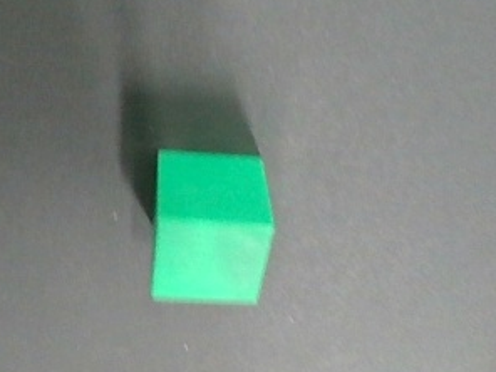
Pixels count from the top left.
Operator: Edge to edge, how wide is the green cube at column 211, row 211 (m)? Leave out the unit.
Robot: 0.035
